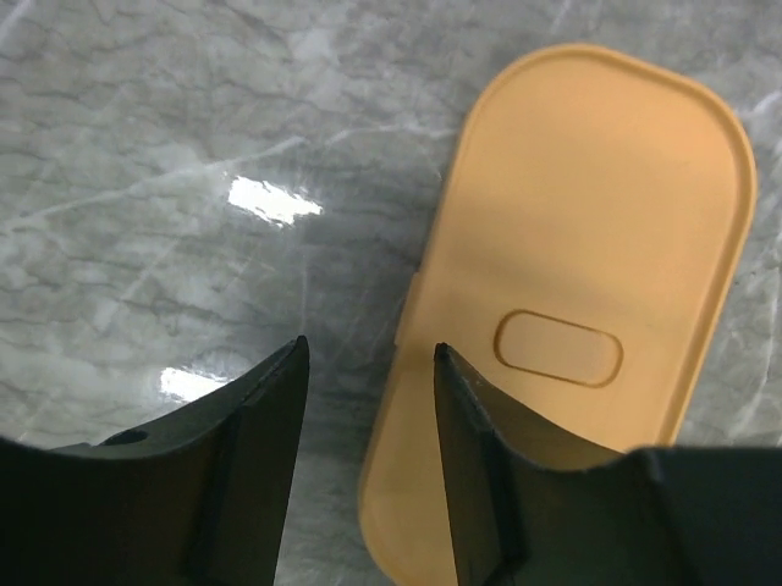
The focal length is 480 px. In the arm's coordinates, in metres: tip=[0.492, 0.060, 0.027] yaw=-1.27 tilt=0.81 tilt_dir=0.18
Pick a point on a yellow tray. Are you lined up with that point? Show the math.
Yellow tray: at (595, 214)
Where the gripper would land if it went straight down: (367, 345)
Gap right in the image ~ 0.076 m
Gap up in the image ~ 0.045 m
Image right, in the arm's axes = (cos(yaw), sin(yaw)) = (cos(-1.27), sin(-1.27)) = (0.296, -0.955)
Image up, in the arm's axes = (-sin(yaw), cos(yaw)) = (0.955, 0.296)
Move = gap right * image right + gap up * image up = 0.076 * (0.296, -0.955) + 0.045 * (0.955, 0.296) = (0.065, -0.059) m
New position = tip + move = (0.492, 0.060) + (0.065, -0.059) = (0.557, 0.001) m
Length of the move = sqrt(0.065**2 + (-0.059)**2) = 0.088 m
Lined up (within 0.02 m)? 0.088 >= 0.02, so no
